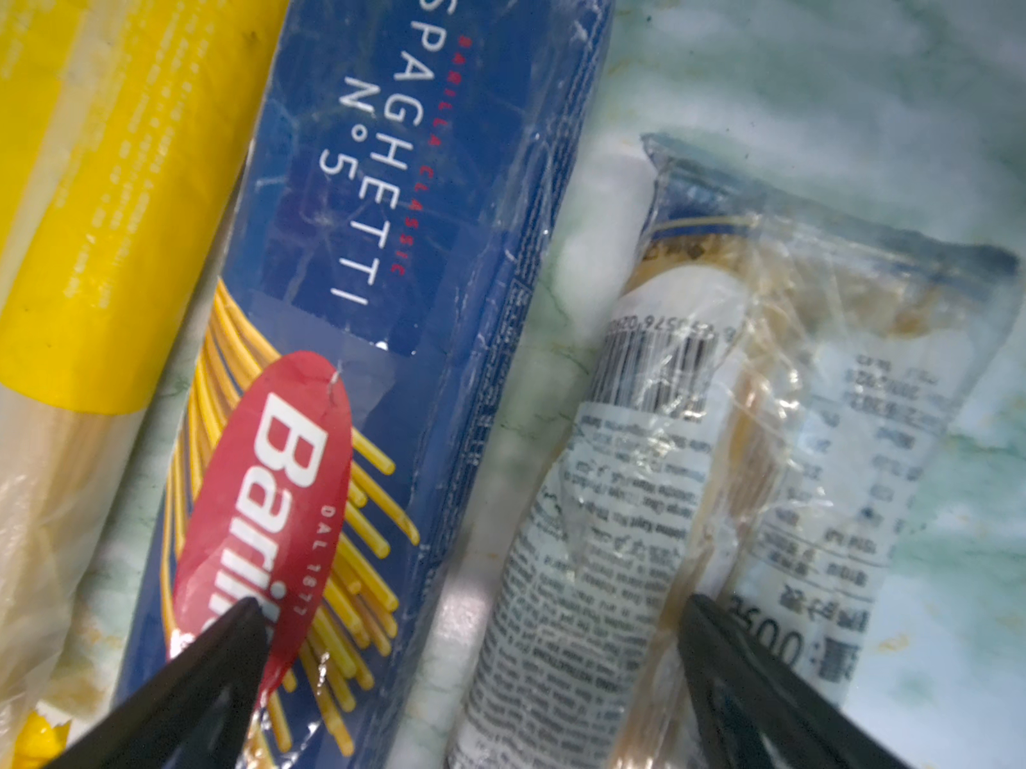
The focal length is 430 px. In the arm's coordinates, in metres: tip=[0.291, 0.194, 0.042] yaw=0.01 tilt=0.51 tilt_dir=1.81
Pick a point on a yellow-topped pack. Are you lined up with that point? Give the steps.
Yellow-topped pack: at (43, 266)
Where the gripper would land: (473, 563)
Error right in the picture: about -0.109 m
Error up in the picture: about 0.076 m
Picture right, in the arm's axes = (cos(yaw), sin(yaw)) = (cos(0.01), sin(0.01)) = (1.000, 0.010)
Picture up, in the arm's axes = (-sin(yaw), cos(yaw)) = (-0.010, 1.000)
Move = error right * picture right + error up * picture up = -0.109 * (1.000, 0.010) + 0.076 * (-0.010, 1.000) = (-0.110, 0.075) m
Goal = tip + move = (0.291, 0.194) + (-0.110, 0.075) = (0.181, 0.269) m
Length of the move = sqrt((-0.110)^2 + 0.075^2) = 0.133 m
Lined up (within 0.02 m)? 0.133 >= 0.02, so no
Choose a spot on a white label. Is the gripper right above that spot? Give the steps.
White label: at (721, 432)
Where the gripper would land: (473, 563)
Error right in the picture: about 0.053 m
Error up in the picture: about 0.040 m
Picture right, in the arm's axes = (cos(yaw), sin(yaw)) = (cos(0.01), sin(0.01)) = (1.000, 0.010)
Picture up, in the arm's axes = (-sin(yaw), cos(yaw)) = (-0.010, 1.000)
Move = error right * picture right + error up * picture up = 0.053 * (1.000, 0.010) + 0.040 * (-0.010, 1.000) = (0.053, 0.041) m
Goal = tip + move = (0.291, 0.194) + (0.053, 0.041) = (0.344, 0.235) m
Length of the move = sqrt(0.053^2 + 0.041^2) = 0.067 m
Lined up (within 0.02 m)? 0.067 >= 0.02, so no
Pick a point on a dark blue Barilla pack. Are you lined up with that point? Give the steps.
Dark blue Barilla pack: at (390, 266)
Where the gripper would land: (473, 563)
Error right in the picture: about -0.016 m
Error up in the picture: about 0.073 m
Picture right, in the arm's axes = (cos(yaw), sin(yaw)) = (cos(0.01), sin(0.01)) = (1.000, 0.010)
Picture up, in the arm's axes = (-sin(yaw), cos(yaw)) = (-0.010, 1.000)
Move = error right * picture right + error up * picture up = -0.016 * (1.000, 0.010) + 0.073 * (-0.010, 1.000) = (-0.017, 0.073) m
Goal = tip + move = (0.291, 0.194) + (-0.017, 0.073) = (0.274, 0.267) m
Length of the move = sqrt((-0.017)^2 + 0.073^2) = 0.075 m
Lined up (within 0.02 m)? 0.075 >= 0.02, so no
